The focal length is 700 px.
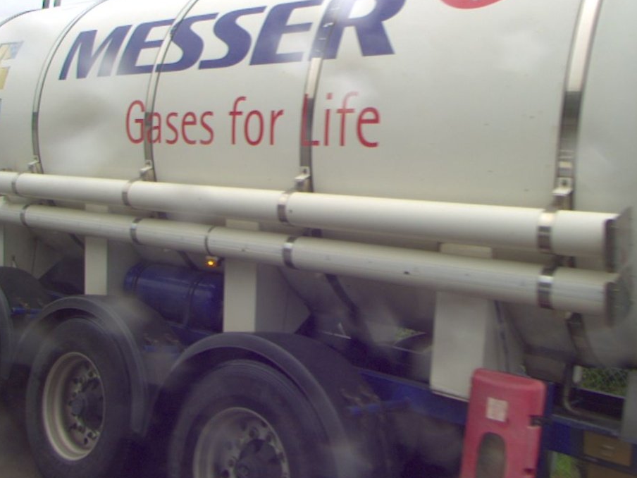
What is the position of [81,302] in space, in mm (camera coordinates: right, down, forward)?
(-2186, 568, 6353)

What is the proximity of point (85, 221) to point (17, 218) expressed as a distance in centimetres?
80

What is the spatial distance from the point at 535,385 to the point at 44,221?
330 centimetres

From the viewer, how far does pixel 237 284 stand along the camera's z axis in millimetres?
3707

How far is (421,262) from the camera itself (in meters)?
2.80

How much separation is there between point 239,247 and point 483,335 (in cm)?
129

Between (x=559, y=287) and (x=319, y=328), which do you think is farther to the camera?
(x=319, y=328)

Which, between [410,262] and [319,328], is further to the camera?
[319,328]

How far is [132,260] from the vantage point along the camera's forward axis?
434 cm

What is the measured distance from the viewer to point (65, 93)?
4.53 meters

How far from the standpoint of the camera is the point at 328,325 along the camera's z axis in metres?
5.04

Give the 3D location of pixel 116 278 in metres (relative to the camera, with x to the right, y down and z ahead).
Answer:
(-1.29, 0.24, 4.42)

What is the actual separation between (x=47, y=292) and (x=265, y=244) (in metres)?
3.31

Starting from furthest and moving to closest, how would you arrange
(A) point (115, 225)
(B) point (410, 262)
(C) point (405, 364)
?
(C) point (405, 364) > (A) point (115, 225) > (B) point (410, 262)

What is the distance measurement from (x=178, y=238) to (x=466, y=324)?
1.67 m

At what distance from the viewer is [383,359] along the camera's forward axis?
474 cm

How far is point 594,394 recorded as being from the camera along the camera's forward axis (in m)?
4.04

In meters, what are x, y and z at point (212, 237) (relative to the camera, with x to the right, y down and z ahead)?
(-0.56, -0.01, 3.65)

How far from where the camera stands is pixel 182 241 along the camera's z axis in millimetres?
3756

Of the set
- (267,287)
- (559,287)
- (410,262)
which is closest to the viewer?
(559,287)

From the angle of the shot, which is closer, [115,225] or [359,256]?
[359,256]

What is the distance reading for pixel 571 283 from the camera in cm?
245

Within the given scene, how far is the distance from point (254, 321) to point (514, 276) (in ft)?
5.03
